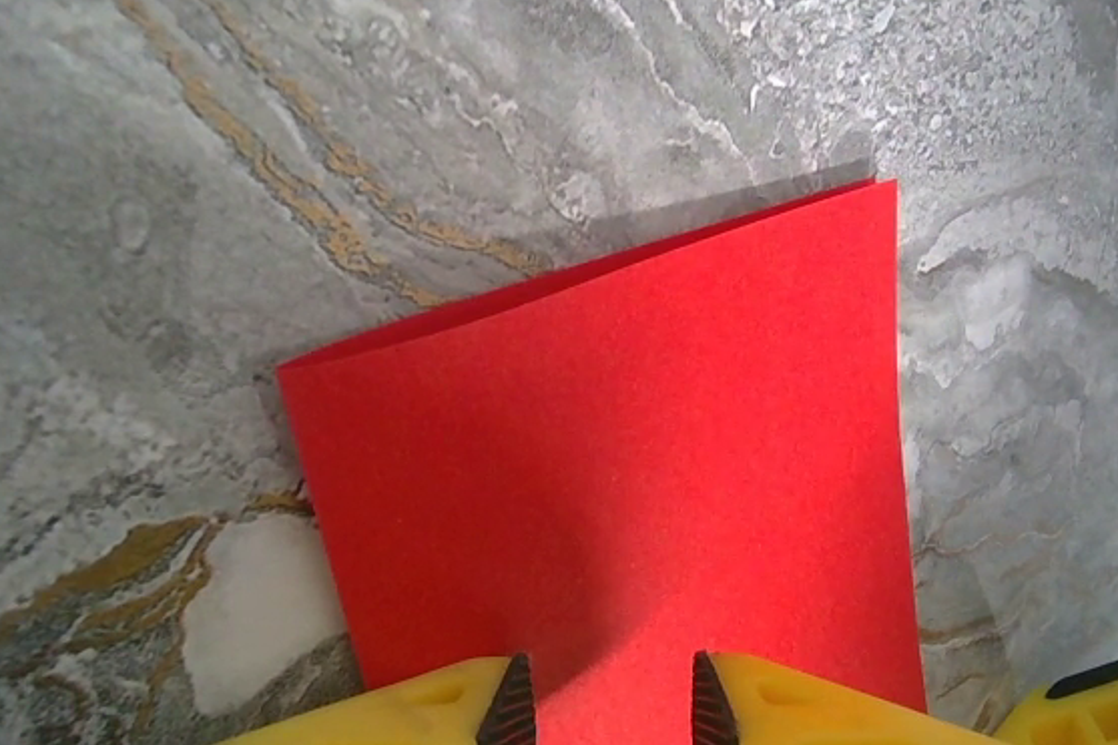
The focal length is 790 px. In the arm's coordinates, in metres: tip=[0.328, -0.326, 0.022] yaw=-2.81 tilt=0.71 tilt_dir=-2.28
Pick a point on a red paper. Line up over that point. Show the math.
Red paper: at (613, 468)
Where the gripper would land: (570, 672)
Gap right in the picture: about 0.006 m
Gap up in the picture: about 0.026 m
Picture right, in the arm's axes = (cos(yaw), sin(yaw)) = (cos(-2.81), sin(-2.81)) = (-0.946, -0.326)
Picture up, in the arm's axes = (-sin(yaw), cos(yaw)) = (0.326, -0.946)
Move = gap right * picture right + gap up * picture up = 0.006 * (-0.946, -0.326) + 0.026 * (0.326, -0.946) = (0.003, -0.027) m
Goal = tip + move = (0.328, -0.326) + (0.003, -0.027) = (0.331, -0.353) m
Length of the move = sqrt(0.003^2 + (-0.027)^2) = 0.027 m
Lined up before the move (within 0.02 m)? 0.027 >= 0.02, so no
